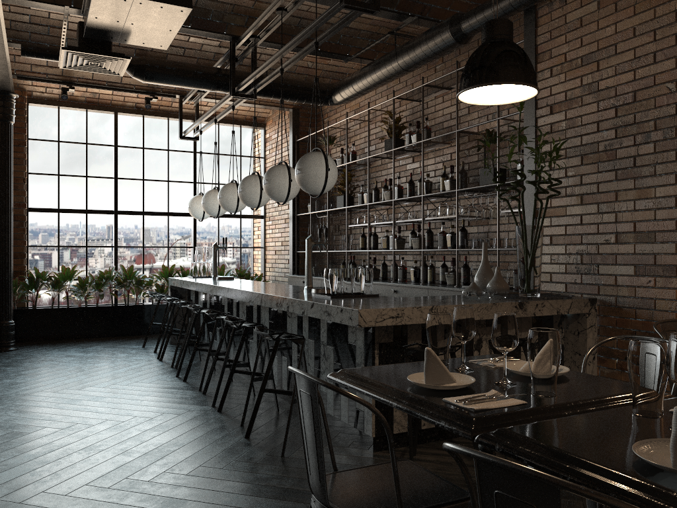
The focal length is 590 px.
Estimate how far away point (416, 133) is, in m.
6.42
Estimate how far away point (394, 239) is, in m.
6.88
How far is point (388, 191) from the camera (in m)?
6.90
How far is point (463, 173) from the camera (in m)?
5.75
